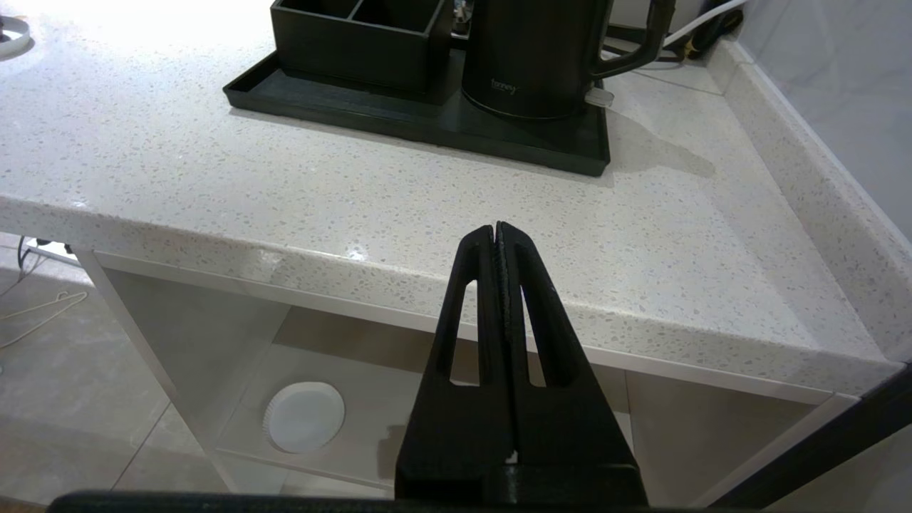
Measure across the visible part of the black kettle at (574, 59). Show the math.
Physical span ≈ 17.9 cm
Endpoints: (465, 59), (653, 59)
Apparent span = 653 - 465 = 188 px
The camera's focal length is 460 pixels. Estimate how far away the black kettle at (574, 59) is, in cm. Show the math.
Distance from the camera = focal length × physical span / apparent span = 460 × 17.9 / 188 = 43.8 cm
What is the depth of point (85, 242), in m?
0.312
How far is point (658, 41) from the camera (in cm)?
40.6
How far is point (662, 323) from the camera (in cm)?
29.3
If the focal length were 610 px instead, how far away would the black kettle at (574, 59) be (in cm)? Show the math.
Distance from the camera = focal length × physical span / apparent span = 610 × 17.9 / 188 = 58.1 cm
